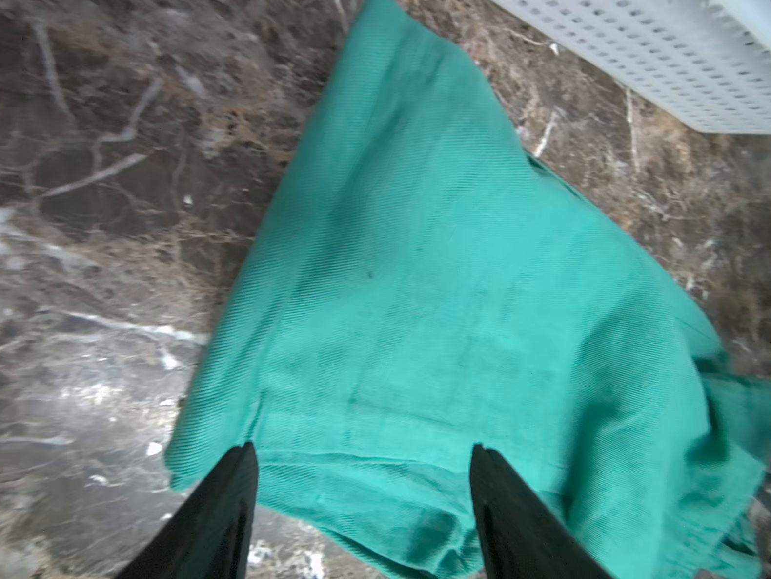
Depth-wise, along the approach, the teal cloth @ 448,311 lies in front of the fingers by 9cm.
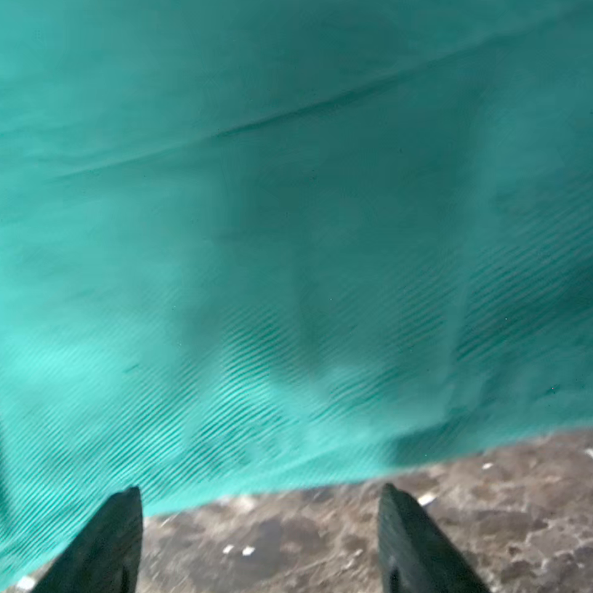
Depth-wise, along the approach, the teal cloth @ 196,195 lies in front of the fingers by 4cm.
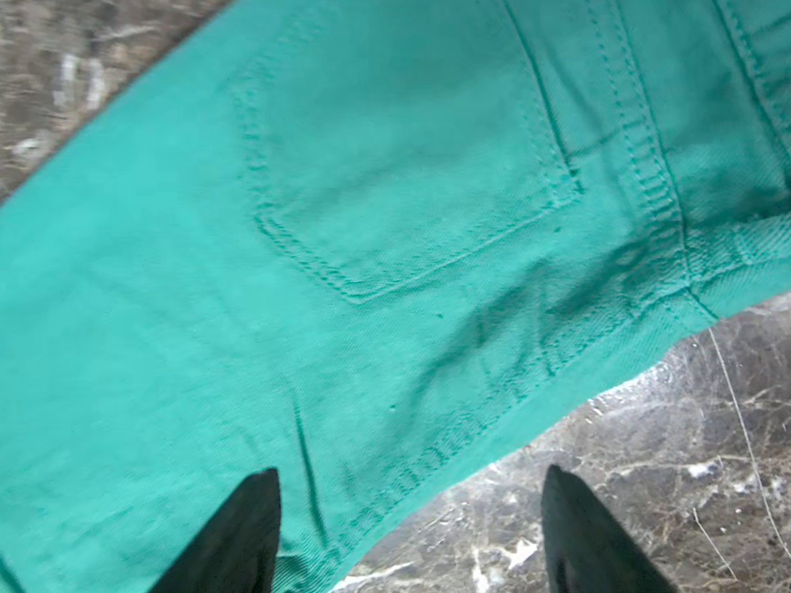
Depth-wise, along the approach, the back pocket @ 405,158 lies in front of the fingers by 14cm.
